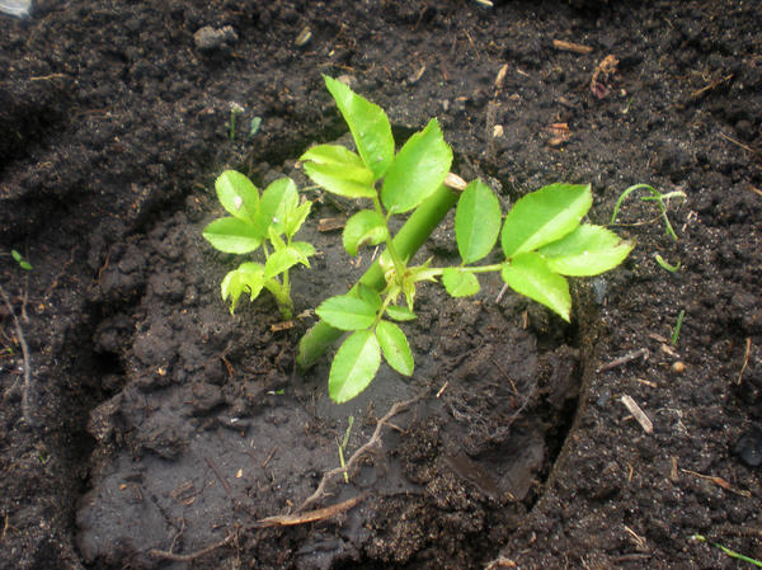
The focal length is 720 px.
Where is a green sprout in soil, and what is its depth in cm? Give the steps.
Location: (478, 232)
Opposite edges: (346, 248), (628, 243)
Apparent size = sqrt((628 - 346)^2 + (248 - 243)^2) = 282 px
Physical size: about 7.6 cm
Distance from the camera = focal length * physical size / apparent size = 720 * 7.6 / 282 = 19.4 cm
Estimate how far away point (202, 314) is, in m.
0.276
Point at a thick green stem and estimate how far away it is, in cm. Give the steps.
Location: (376, 273)
Opposite edges: (297, 363), (451, 191)
Apparent size = sqrt((451 - 297)^2 + (363 - 191)^2) = 231 px
Physical size: about 7.0 cm
Distance from the camera = focal length * physical size / apparent size = 720 * 7.0 / 231 = 21.8 cm
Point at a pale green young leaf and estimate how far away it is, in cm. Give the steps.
Location: (365, 127)
Opposite edges: (325, 75), (387, 168)
Apparent size = sqrt((387 - 325)^2 + (168 - 75)^2) = 112 px
Physical size: about 2.9 cm
Distance from the camera = focal length * physical size / apparent size = 720 * 2.9 / 112 = 18.6 cm
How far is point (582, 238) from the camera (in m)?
0.187
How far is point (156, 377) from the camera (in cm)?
26.2
